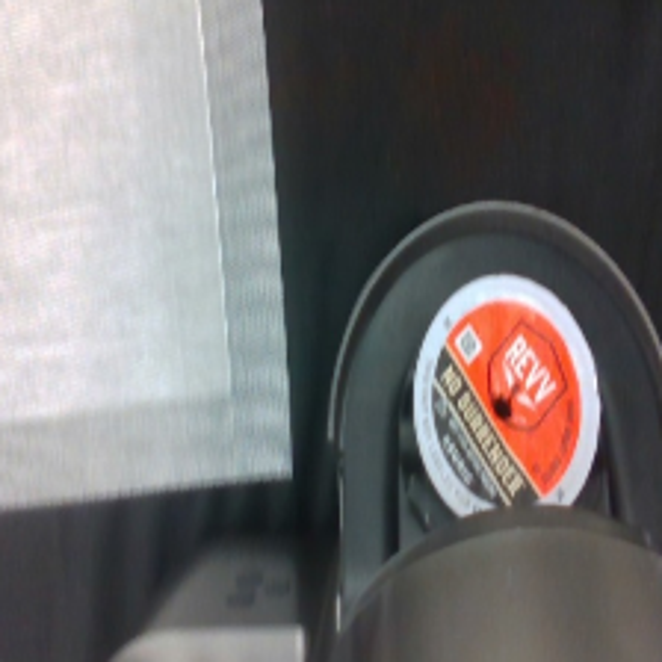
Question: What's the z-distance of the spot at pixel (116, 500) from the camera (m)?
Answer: I'd say 0.523m.

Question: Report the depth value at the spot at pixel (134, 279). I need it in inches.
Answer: It's roughly 20.1in from the lens.

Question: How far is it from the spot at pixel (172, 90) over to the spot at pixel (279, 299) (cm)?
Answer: My estimate is 11.9cm.

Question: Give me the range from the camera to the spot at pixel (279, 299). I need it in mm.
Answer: It's 501mm away.

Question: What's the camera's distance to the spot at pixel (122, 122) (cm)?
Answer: 50.2cm.

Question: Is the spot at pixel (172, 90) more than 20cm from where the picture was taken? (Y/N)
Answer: Y

